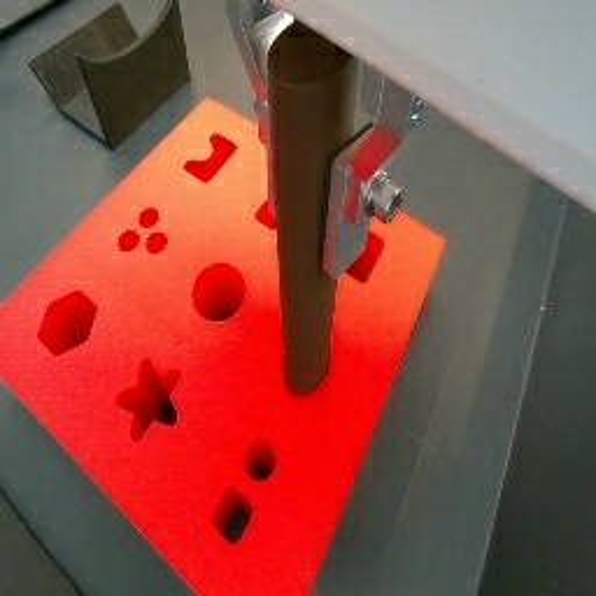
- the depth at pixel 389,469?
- Approximately 24.5 cm.
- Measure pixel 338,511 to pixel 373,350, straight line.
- Approximately 7.5 cm.
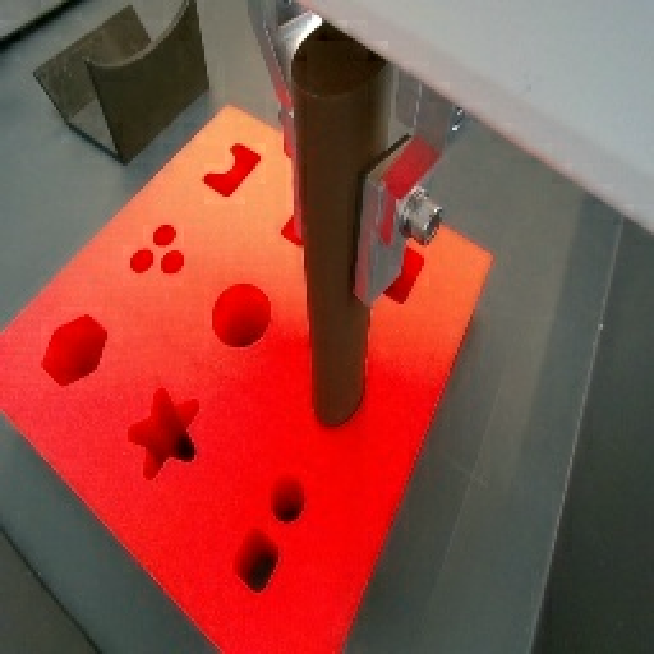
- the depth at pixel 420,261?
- Approximately 26.6 cm.
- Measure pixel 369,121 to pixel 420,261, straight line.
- Approximately 17.2 cm.
